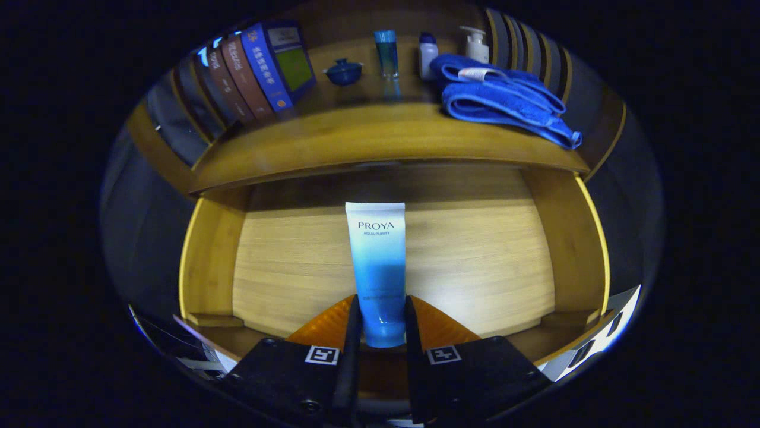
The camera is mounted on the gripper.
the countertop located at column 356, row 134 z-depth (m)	0.17
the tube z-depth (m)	0.13
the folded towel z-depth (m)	0.13
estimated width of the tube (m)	0.04
